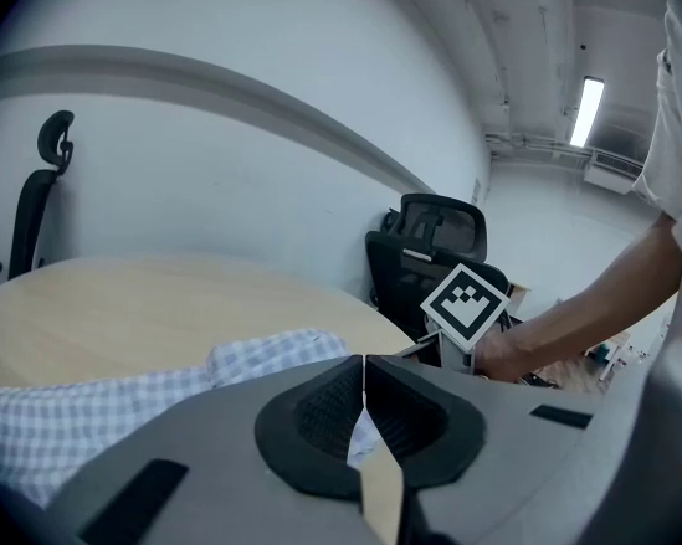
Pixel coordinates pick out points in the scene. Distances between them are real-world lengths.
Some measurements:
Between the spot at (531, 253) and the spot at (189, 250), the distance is 168.3 in.
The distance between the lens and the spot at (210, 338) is 10.5 in.
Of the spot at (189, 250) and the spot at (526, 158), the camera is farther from the spot at (526, 158).
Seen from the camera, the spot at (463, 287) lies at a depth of 6.4 in.
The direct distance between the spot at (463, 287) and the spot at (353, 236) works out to 51.0 in.
